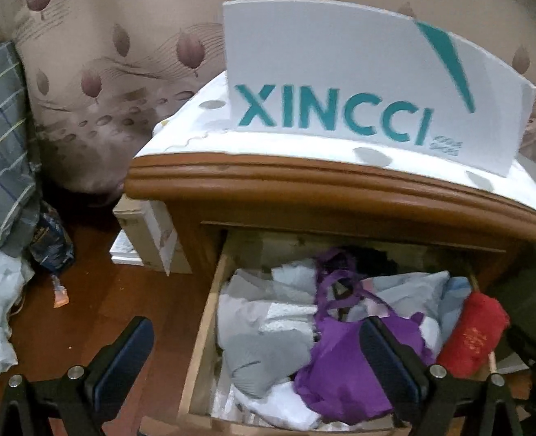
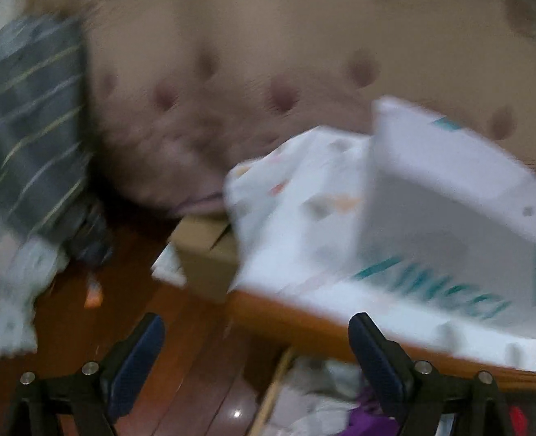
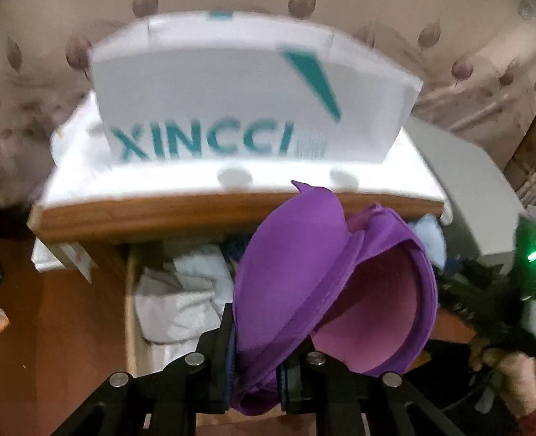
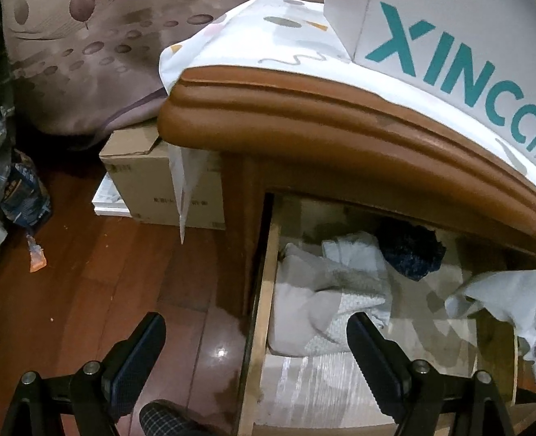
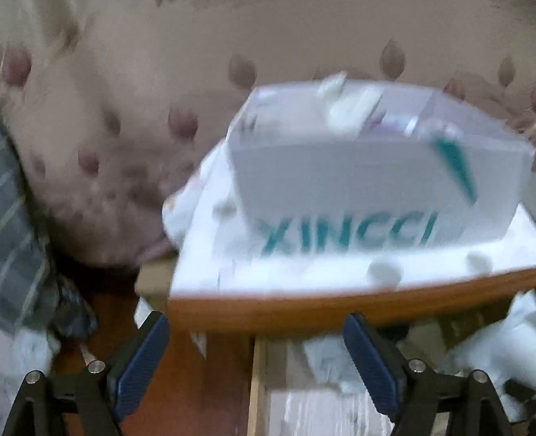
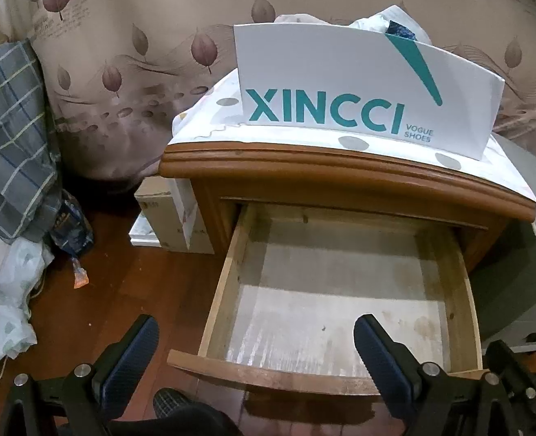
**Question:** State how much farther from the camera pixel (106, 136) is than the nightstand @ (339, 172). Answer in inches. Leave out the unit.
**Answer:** 16.3

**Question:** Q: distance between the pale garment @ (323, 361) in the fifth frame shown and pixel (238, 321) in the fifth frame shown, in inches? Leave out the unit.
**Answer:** 7.9

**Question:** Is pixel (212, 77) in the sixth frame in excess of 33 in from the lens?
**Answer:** No.

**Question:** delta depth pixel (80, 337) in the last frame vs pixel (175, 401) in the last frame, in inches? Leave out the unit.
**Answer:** 5.8

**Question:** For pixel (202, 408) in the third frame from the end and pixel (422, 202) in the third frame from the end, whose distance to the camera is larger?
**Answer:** pixel (202, 408) in the third frame from the end

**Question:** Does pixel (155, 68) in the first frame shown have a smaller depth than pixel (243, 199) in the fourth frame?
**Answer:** No.

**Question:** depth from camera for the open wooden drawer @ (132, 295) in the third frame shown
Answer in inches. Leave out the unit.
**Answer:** 11.2

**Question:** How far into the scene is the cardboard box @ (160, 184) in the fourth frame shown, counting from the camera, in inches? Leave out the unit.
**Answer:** 18.4

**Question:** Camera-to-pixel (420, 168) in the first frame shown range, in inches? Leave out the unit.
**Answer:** 6.8

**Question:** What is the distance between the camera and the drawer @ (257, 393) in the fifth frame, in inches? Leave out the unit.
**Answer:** 10.1

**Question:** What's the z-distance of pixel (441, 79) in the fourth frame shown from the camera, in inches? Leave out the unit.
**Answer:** 4.2

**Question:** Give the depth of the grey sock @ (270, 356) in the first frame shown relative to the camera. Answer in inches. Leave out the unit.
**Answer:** 8.1

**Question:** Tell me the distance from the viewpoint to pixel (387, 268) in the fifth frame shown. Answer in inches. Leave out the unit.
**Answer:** 7.7

